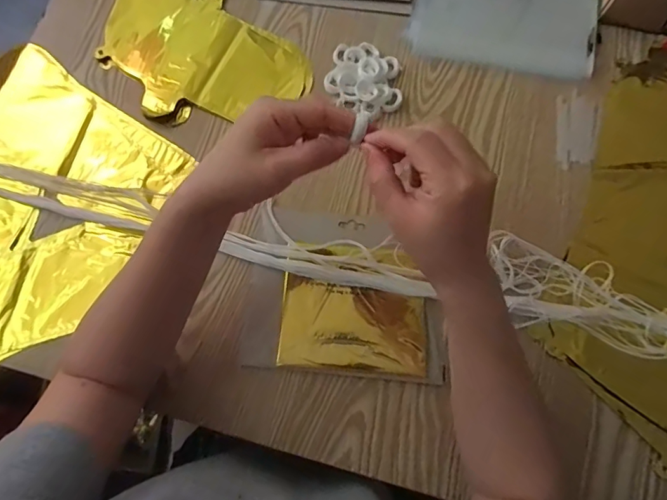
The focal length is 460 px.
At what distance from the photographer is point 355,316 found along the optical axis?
1.486 feet

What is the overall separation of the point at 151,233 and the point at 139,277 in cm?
3.8

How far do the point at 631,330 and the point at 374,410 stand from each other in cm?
26.0

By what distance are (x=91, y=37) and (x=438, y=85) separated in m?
0.419

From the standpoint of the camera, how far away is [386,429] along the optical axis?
0.431 m

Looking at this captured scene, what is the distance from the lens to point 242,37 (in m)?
0.540

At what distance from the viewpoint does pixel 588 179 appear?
497mm

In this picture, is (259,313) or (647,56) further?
(647,56)

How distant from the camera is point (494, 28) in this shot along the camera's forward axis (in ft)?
1.799

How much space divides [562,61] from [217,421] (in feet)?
1.785

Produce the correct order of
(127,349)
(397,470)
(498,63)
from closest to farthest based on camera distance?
(127,349)
(397,470)
(498,63)

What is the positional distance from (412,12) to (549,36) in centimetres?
16.1

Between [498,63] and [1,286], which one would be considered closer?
[1,286]

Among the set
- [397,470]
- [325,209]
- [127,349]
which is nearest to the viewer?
[127,349]

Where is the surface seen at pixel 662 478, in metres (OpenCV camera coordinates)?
(0.297, 0.207, 0.425)

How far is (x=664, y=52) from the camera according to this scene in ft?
1.796

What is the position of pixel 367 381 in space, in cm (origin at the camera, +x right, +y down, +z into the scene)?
(3.2, 12.6, 44.0)

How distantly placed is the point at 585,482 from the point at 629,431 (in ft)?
0.212

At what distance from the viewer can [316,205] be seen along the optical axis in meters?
0.488

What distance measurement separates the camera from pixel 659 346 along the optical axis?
0.448m

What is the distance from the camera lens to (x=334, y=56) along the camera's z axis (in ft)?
1.746

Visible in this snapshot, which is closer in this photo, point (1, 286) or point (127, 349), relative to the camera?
point (127, 349)

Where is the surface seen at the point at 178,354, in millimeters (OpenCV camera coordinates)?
(-152, 102, 440)
